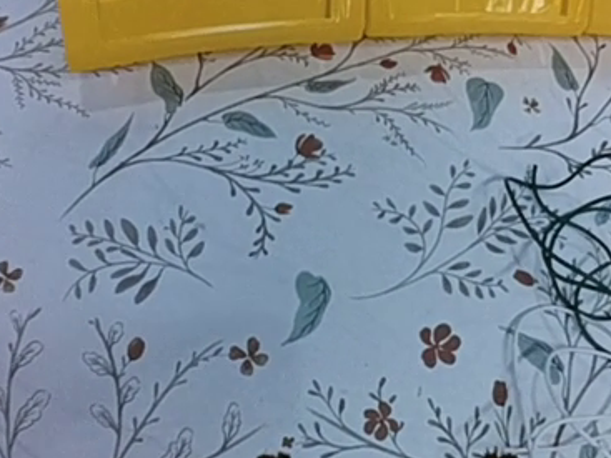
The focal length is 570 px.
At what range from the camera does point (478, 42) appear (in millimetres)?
270

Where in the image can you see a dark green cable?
(603, 258)

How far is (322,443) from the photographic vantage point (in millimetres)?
180

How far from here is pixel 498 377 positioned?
0.197 meters

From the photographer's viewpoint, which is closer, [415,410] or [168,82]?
[415,410]

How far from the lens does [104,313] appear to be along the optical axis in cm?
18.9

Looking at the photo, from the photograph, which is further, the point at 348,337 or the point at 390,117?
the point at 390,117

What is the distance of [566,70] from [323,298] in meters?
0.186

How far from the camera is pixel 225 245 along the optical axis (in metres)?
0.206

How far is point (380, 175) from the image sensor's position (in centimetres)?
22.7

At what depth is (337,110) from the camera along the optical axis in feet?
0.781

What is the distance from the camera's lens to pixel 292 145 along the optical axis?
0.228m

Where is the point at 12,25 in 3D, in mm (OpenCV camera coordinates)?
(-142, -92, 235)

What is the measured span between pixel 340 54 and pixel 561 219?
0.125m

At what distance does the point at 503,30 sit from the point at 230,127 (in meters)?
0.132

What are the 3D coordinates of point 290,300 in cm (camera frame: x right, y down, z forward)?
(-0.5, 2.5, 20.0)

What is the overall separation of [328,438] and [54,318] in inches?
4.02

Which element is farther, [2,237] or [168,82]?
[168,82]
